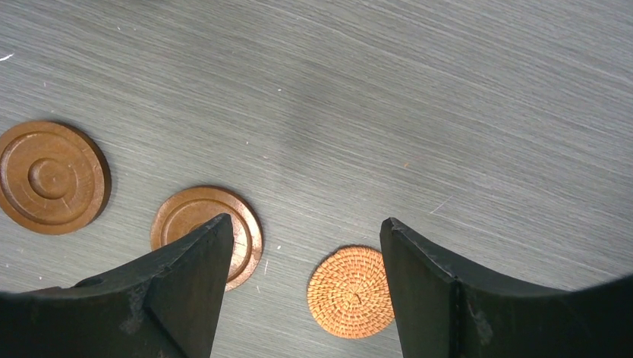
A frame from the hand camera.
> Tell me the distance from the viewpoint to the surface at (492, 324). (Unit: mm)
roughly 59 mm
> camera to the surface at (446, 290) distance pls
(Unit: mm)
roughly 78 mm
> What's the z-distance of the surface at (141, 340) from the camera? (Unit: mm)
roughly 69 mm
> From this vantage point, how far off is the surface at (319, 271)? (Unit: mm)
roughly 328 mm
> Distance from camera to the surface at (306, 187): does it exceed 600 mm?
nope
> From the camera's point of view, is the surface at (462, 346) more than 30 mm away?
yep
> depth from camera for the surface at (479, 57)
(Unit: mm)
roughly 303 mm
